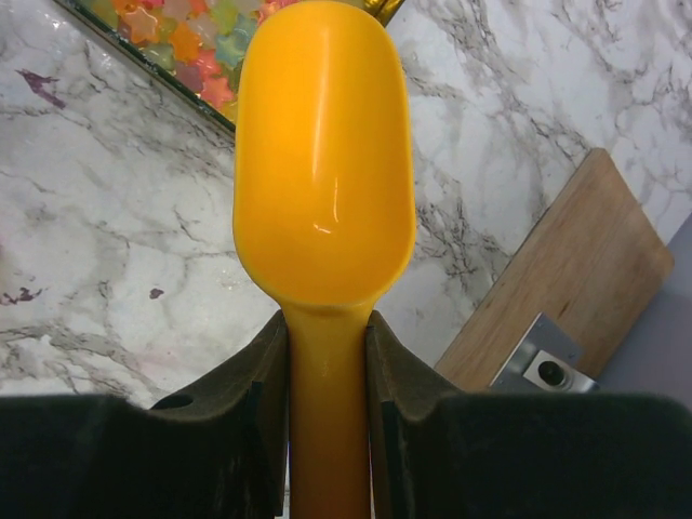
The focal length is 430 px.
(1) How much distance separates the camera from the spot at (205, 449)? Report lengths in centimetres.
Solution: ~5.2cm
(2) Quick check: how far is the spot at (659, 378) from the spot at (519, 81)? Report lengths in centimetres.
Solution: ~38.8cm
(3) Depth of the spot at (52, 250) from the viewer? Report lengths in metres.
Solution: ~0.277m
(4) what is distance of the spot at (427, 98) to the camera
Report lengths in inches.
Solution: ~14.1in
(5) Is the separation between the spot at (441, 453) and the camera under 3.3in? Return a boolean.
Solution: True
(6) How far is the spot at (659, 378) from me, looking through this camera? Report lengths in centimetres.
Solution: ~49.9cm
